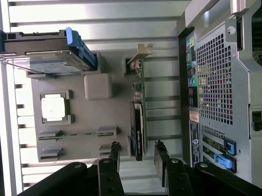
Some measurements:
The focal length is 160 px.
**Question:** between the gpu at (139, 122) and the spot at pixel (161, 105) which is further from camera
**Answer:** Looks like the spot at pixel (161, 105).

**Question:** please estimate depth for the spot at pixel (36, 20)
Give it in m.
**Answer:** 0.313 m or so.

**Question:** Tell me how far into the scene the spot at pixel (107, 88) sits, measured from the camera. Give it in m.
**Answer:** I'd say 0.174 m.

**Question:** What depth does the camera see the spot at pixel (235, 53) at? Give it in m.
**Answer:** It's 0.172 m away.

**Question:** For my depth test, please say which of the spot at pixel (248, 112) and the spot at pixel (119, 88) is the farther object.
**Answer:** The farther one is the spot at pixel (119, 88).

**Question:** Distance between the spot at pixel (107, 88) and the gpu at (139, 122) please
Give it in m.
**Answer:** Roughly 0.090 m in a straight line.

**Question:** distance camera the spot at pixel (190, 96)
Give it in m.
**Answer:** The camera is 0.296 m from the spot at pixel (190, 96).

